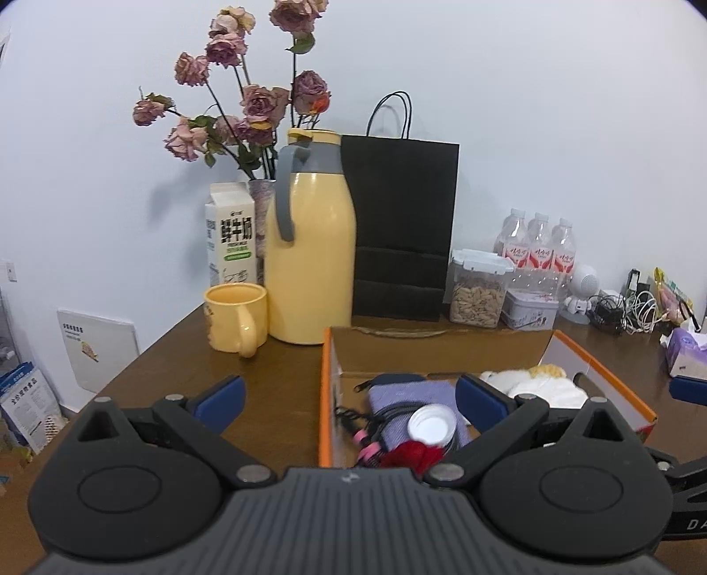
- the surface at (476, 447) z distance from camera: 2.7in
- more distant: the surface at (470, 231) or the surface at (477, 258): The surface at (470, 231)
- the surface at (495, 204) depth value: 25.1in
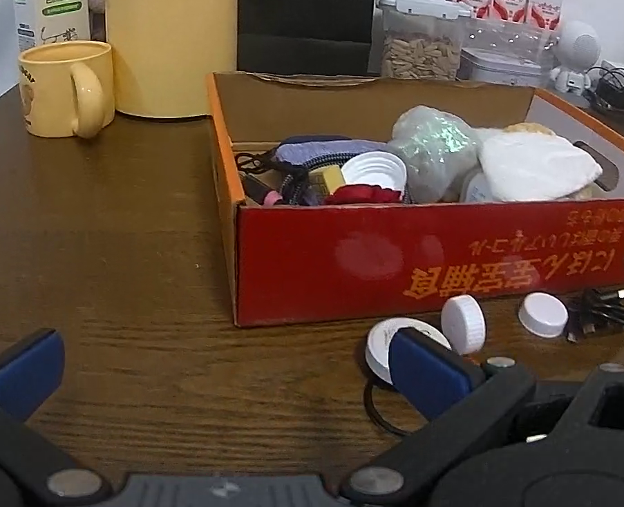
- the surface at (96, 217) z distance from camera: 13.0in
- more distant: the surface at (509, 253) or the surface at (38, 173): The surface at (38, 173)
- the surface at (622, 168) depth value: 14.4in
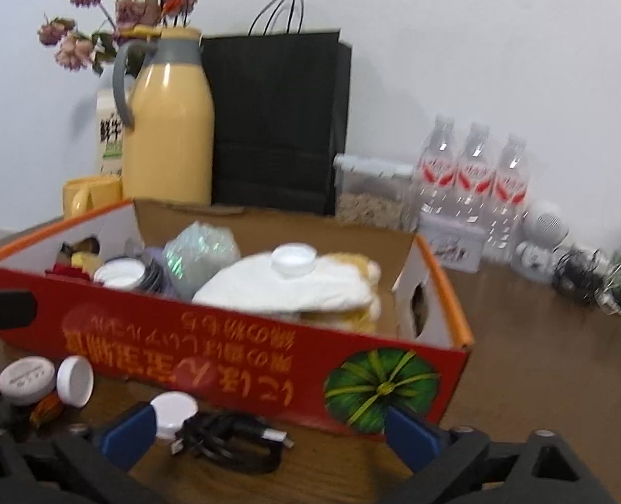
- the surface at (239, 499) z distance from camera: 5.7in
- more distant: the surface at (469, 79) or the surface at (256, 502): The surface at (469, 79)
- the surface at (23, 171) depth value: 35.4in
